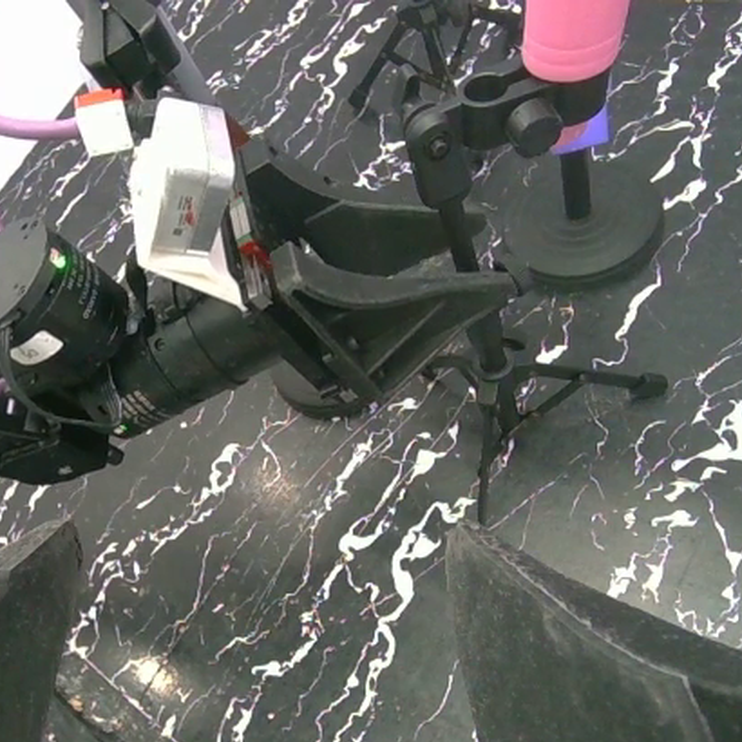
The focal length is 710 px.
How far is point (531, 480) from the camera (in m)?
0.459
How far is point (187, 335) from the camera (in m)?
0.324
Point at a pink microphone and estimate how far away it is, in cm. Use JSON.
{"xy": [574, 37], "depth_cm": 22.9}
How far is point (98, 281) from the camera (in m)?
0.309
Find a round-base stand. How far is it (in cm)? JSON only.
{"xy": [601, 248], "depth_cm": 49.2}
